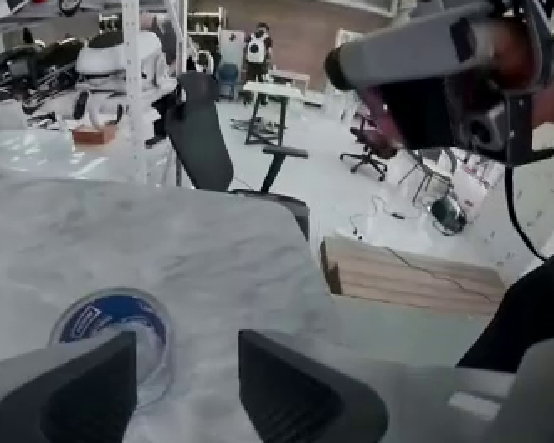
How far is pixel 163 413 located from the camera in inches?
6.11

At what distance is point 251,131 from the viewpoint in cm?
327.0

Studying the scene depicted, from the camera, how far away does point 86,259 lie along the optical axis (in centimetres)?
23.6

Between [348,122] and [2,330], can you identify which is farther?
[348,122]

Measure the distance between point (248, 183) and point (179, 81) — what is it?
5.647ft

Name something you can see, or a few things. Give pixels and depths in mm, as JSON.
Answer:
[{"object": "blue label", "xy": [107, 321], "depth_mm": 171}]

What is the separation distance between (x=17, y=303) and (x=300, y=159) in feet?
10.692

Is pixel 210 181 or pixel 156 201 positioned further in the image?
pixel 210 181

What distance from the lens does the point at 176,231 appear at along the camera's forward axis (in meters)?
0.311

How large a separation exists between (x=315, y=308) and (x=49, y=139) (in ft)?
6.388

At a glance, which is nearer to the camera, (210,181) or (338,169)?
(210,181)

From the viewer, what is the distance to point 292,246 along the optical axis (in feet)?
1.124

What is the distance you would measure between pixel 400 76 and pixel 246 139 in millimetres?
3300

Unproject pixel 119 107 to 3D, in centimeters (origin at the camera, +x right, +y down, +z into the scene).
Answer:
(-53.1, -41.4, 72.3)

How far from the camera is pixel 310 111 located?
17.435ft

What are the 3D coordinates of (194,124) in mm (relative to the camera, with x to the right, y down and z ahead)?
(-329, -417, 990)

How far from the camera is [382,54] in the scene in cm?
12.4

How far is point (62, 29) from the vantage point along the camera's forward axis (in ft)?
10.885
